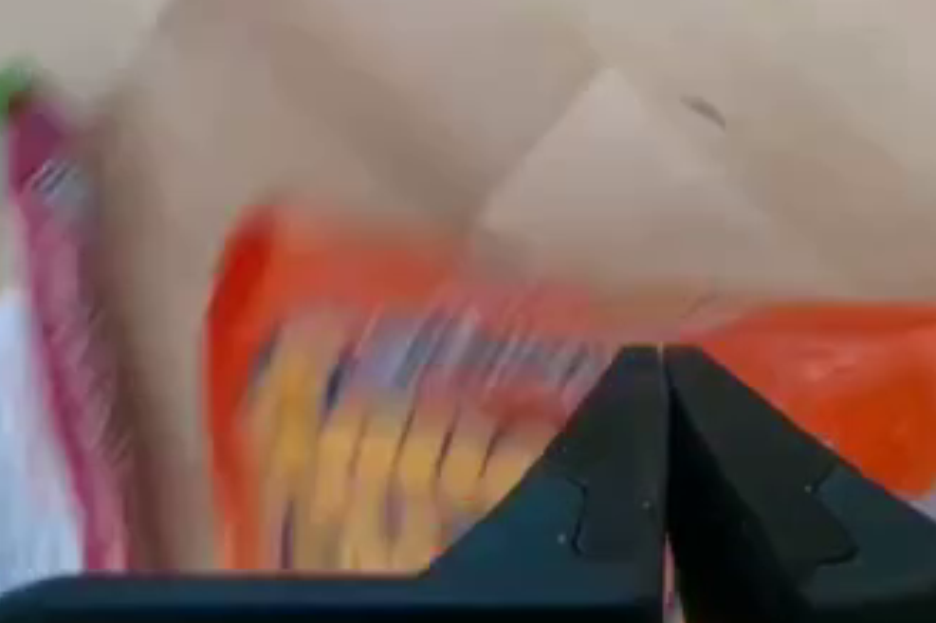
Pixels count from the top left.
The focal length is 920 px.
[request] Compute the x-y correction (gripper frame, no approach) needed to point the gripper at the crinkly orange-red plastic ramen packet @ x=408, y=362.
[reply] 0.045 m left, then 0.034 m down
